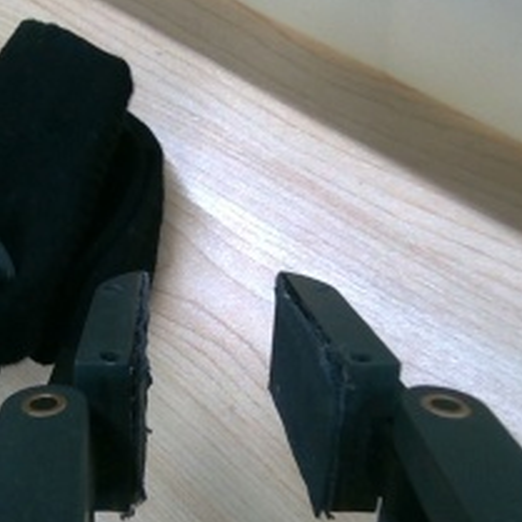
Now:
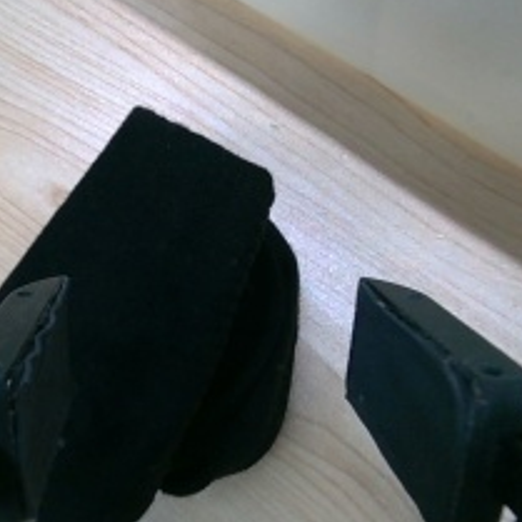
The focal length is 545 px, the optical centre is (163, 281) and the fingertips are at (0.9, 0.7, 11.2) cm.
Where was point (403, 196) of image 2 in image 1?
[267, 100]
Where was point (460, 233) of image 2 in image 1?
[315, 126]
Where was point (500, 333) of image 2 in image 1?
[347, 207]
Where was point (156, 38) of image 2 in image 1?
out of view
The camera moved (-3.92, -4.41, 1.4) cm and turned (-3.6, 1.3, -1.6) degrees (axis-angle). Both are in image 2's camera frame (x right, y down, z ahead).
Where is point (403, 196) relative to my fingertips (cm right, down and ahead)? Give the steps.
In image 1: (267, 100)
Lens distortion: small
Without the rotation = (267, 100) rotated by (3.6, -1.3, 1.6) degrees = (262, 65)
Disparity in x = 262 - 403 = -141 px
Pixels from centre = 262 - 163 = 99 px
Depth = (focal length × move right - pixels from centre × move ahead) / disparity = (545 × (-3.92) - 99 × 1.4) / (-141) = (-2136.4 - 138.6) / (-141) = -2275 / (-141) = 16.1 cm
Right of the camera = (x - centre x) × depth / focal length = (403 - 163) × 16.1 / 545 = 7.1 cm
Down from the camera = (y - centre y) × depth / focal length = (196 - 281) × 16.1 / 545 = -2.5 cm
From the fingertips = (right, down, depth) - fingertips = (7.1, -2.5, 16.1) - (0.9, 0.7, 11.2) = (6.2, -3.2, 4.9) cm
If I closed now, would that point be between the fingertips? no
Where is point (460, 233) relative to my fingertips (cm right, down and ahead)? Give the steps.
In image 1: (315, 126)
Lens distortion: small
Without the rotation = (315, 126) rotated by (3.6, -1.3, 1.6) degrees = (309, 94)
Disparity in x = 309 - 460 = -151 px
Pixels from centre = 309 - 163 = 146 px
Depth = (focal length × move right - pixels from centre × move ahead) / disparity = (545 × (-3.92) - 146 × 1.4) / (-151) = (-2136.4 - 204.4) / (-151) = -2340.8 / (-151) = 15.5 cm
Right of the camera = (x - centre x) × depth / focal length = (460 - 163) × 15.5 / 545 = 8.4 cm
Down from the camera = (y - centre y) × depth / focal length = (233 - 281) × 15.5 / 545 = -1.4 cm
From the fingertips = (right, down, depth) - fingertips = (8.4, -1.4, 15.5) - (0.9, 0.7, 11.2) = (7.5, -2.1, 4.3) cm
If I closed now, would that point be between the fingertips? no
